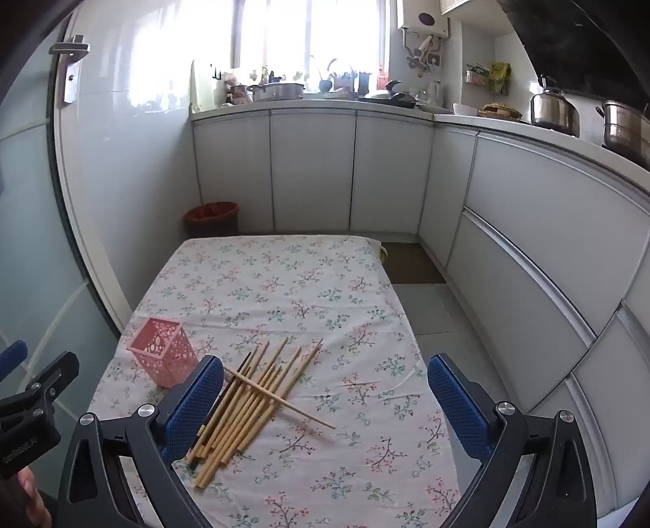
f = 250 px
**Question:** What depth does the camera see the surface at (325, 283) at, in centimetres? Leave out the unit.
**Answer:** 57.3

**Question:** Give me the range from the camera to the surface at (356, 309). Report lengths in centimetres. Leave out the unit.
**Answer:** 50.9

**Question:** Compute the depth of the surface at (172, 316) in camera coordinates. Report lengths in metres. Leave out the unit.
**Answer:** 0.465

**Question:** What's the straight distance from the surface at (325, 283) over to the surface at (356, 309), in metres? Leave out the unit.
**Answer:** 0.105

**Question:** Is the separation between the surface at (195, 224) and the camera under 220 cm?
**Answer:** yes

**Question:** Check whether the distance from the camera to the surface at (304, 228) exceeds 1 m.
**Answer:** yes

